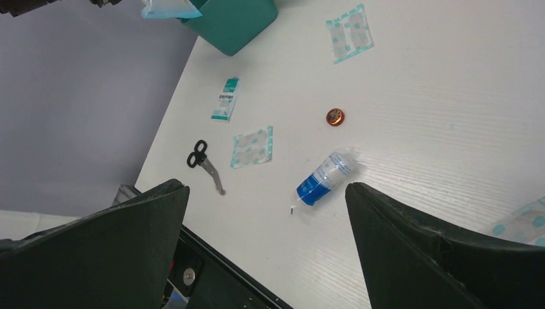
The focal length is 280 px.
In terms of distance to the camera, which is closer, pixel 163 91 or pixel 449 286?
pixel 449 286

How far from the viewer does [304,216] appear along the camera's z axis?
15.56 inches

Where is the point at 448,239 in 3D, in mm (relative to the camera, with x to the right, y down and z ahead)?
(46, 22, 72)

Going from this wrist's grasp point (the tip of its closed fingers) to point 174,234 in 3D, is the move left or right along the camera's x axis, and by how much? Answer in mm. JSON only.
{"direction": "left", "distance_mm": 43}

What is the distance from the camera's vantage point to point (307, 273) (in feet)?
1.210

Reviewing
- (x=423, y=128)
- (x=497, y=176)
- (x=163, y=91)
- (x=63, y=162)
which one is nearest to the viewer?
(x=497, y=176)

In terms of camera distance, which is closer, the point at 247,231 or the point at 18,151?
the point at 247,231

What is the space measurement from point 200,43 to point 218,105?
229mm

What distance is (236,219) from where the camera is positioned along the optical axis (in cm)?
46.9

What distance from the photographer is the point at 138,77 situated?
692 mm

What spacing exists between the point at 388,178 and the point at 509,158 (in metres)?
0.119

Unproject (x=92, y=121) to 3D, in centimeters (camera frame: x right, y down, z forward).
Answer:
(-41.6, -7.3, 64.4)

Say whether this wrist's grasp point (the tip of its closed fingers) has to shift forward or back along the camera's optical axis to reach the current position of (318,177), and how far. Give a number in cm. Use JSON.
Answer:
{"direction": "forward", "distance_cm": 21.7}

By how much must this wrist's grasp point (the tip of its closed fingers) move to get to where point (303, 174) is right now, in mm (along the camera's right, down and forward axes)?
(52, 14, 267)

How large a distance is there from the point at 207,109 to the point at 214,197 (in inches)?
8.01

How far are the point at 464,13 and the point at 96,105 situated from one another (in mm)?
717

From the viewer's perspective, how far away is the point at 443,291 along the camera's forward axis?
0.068 metres

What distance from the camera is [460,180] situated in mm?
297

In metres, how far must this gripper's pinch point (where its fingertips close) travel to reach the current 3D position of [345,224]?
0.242

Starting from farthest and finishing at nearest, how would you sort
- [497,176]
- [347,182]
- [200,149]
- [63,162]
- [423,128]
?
[63,162]
[200,149]
[347,182]
[423,128]
[497,176]

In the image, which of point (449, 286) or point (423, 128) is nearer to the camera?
point (449, 286)

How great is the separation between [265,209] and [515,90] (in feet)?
1.129

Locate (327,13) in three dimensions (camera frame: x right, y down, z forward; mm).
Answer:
(99, -243, 480)

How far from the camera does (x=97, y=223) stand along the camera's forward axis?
0.085 metres

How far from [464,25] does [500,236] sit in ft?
0.825

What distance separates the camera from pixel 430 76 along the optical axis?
1.138ft

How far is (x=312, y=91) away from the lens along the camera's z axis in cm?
45.1
